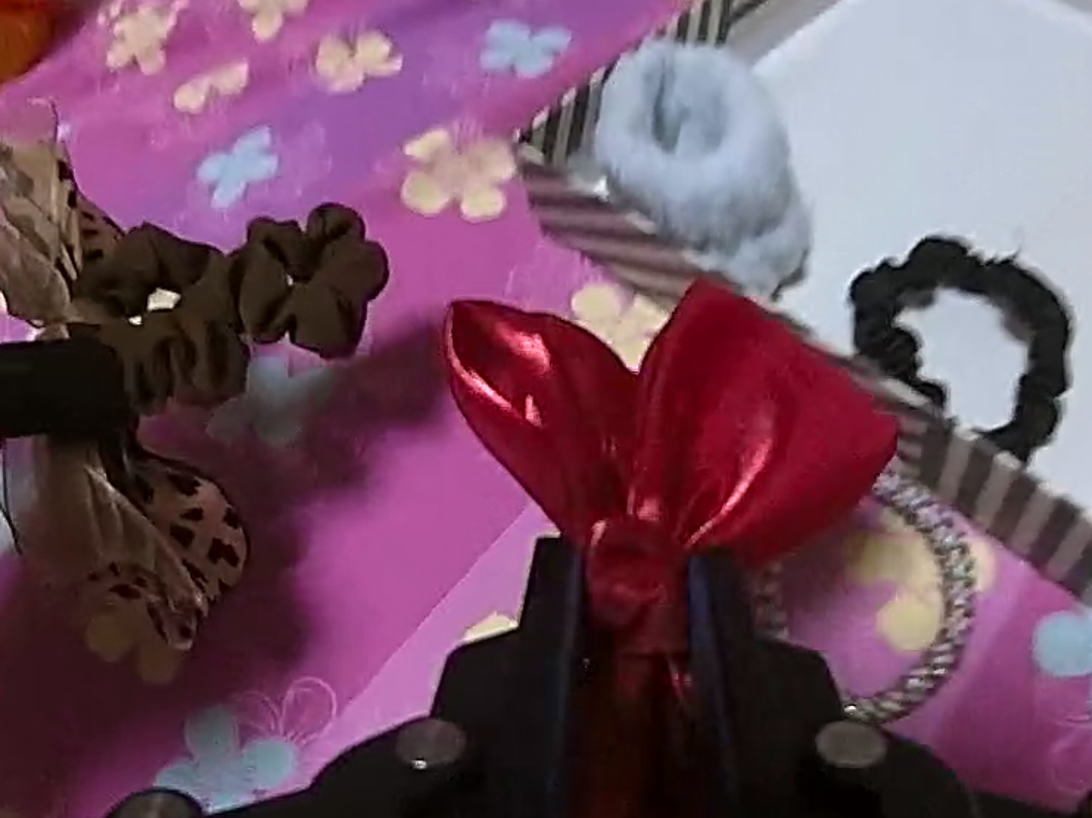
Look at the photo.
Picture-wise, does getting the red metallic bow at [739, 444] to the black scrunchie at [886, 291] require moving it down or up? Up
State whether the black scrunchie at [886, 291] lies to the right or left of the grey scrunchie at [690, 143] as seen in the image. Right
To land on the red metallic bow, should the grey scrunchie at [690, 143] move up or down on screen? Down
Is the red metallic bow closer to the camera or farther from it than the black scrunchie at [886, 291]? Closer
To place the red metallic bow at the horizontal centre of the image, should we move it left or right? Left
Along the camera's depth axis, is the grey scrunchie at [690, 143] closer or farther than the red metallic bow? Farther
